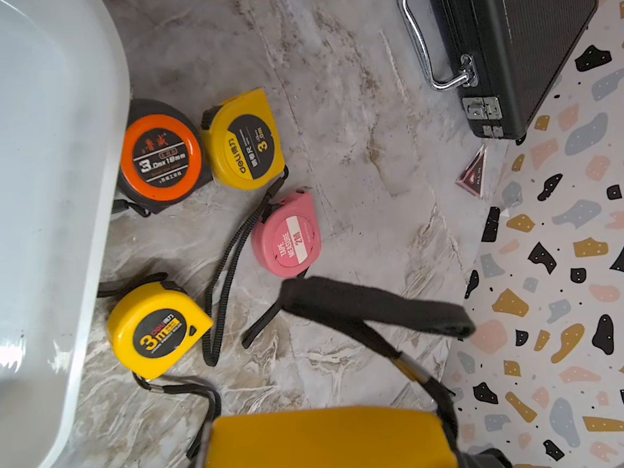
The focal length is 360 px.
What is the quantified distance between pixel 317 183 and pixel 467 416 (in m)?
0.518

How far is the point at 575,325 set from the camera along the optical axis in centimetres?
49.1

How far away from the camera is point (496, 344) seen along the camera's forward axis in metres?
0.573

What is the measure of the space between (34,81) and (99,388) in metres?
0.182

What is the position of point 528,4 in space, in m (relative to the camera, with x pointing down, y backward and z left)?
(-0.200, -0.348, -0.204)

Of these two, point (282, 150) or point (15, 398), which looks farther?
point (282, 150)

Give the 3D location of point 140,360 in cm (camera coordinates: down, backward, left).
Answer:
(7.9, -24.0, 11.2)

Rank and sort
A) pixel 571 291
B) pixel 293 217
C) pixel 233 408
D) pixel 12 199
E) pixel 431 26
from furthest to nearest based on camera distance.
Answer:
pixel 571 291
pixel 431 26
pixel 233 408
pixel 293 217
pixel 12 199

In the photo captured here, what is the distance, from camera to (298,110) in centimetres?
30.1

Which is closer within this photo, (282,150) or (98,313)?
(98,313)

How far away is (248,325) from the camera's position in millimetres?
318

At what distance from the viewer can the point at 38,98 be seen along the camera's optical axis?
8.11 inches

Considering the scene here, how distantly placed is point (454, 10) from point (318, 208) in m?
0.209

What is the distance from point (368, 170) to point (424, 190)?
99mm

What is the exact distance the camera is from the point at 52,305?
0.744 ft

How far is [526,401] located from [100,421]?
57.4 cm

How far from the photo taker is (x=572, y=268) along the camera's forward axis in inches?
19.69

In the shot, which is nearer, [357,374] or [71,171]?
[71,171]

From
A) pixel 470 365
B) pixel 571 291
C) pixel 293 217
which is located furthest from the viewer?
pixel 470 365

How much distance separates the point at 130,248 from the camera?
0.249 metres

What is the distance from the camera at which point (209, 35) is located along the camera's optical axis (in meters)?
0.251

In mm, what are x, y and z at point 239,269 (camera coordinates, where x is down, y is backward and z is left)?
(29, -301, 58)

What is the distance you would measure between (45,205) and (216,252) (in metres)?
0.107
